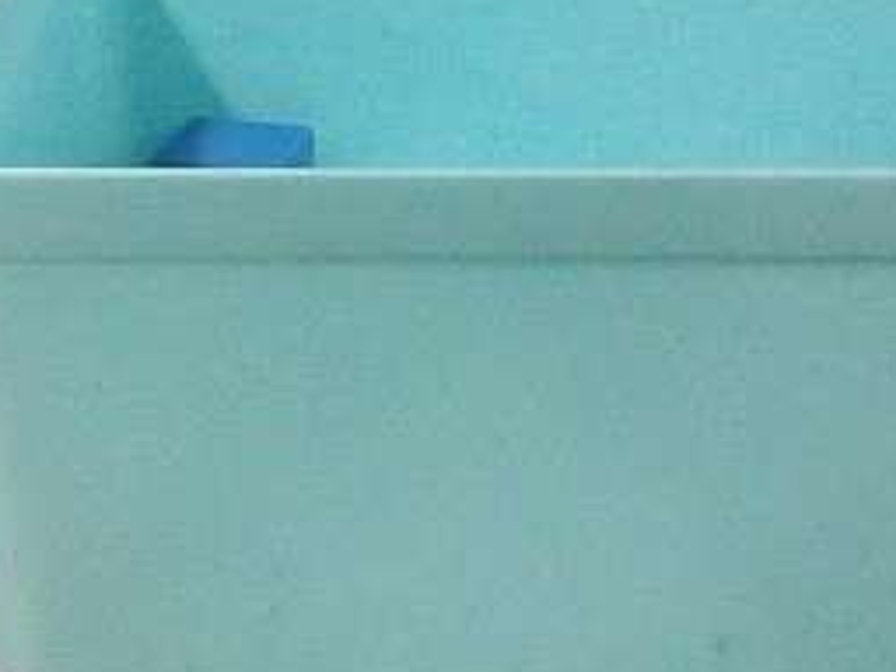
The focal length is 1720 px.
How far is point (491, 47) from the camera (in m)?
0.48
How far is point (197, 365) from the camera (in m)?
0.27
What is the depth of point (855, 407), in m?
0.27
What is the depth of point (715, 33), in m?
0.47
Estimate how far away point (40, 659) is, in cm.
29.0
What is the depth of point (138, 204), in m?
0.25
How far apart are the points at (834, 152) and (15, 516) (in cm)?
29.6
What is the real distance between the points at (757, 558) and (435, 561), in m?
0.05
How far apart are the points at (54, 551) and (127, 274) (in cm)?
5.2
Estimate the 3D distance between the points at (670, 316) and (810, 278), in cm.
2.1
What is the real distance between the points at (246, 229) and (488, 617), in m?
0.08
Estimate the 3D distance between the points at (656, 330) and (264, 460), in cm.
6.4
